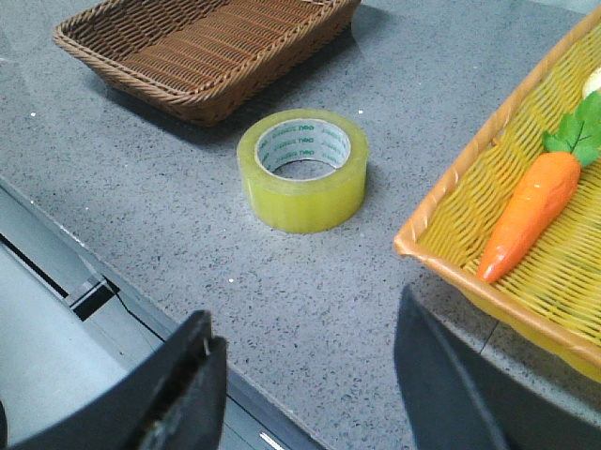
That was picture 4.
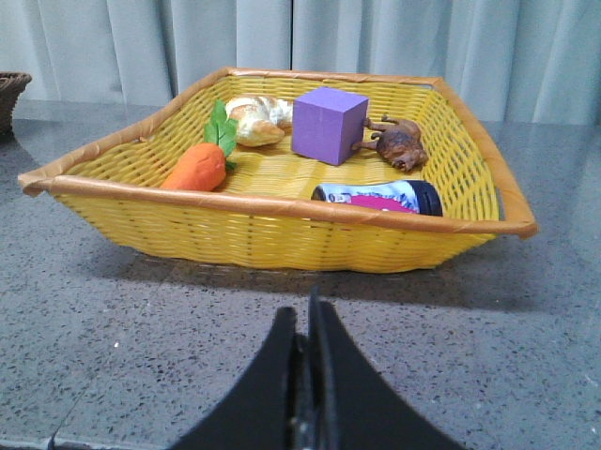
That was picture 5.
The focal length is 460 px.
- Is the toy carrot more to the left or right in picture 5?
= left
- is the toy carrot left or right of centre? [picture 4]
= right
